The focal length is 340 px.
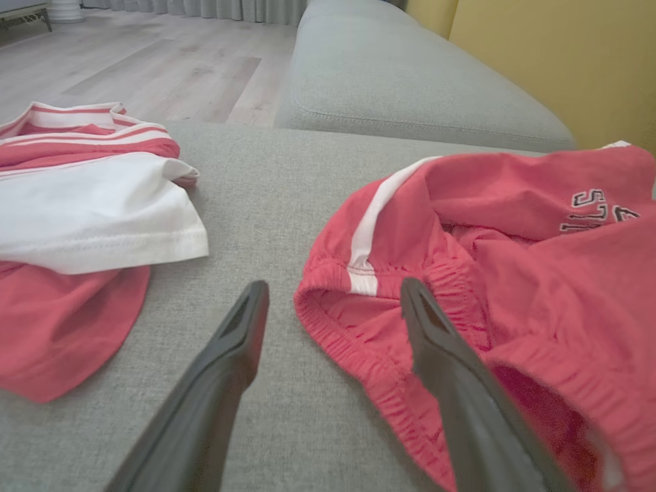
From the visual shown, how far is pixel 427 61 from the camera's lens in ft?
2.478

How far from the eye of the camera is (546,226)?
0.203 metres

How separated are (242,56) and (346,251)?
7.672 ft

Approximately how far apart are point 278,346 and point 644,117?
2.335 ft

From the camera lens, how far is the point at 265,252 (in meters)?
0.212

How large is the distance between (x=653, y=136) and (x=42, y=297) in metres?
0.795

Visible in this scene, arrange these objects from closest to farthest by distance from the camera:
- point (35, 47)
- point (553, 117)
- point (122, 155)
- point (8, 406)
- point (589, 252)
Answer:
point (8, 406) < point (589, 252) < point (122, 155) < point (553, 117) < point (35, 47)

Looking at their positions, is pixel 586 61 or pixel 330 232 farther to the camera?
pixel 586 61

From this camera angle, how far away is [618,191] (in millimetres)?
211

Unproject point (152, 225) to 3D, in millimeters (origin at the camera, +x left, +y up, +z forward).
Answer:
(94, 11, 180)

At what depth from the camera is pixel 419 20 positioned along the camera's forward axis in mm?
1753

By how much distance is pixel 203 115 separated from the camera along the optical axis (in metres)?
1.338

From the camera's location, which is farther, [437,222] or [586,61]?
[586,61]

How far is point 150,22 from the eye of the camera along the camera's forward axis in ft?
8.983

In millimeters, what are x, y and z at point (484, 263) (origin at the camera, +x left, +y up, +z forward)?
(-86, -10, 182)

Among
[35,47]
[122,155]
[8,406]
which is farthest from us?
[35,47]

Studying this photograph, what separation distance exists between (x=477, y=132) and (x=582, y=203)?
41.2cm

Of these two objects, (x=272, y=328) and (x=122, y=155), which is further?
(x=122, y=155)

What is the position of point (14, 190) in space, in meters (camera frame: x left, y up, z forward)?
(0.162, 0.029, 0.170)

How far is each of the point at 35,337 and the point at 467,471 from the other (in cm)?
16.4

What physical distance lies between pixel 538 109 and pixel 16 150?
77.5 centimetres

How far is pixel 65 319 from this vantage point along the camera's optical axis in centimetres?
14.3

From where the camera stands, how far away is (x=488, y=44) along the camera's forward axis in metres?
1.040
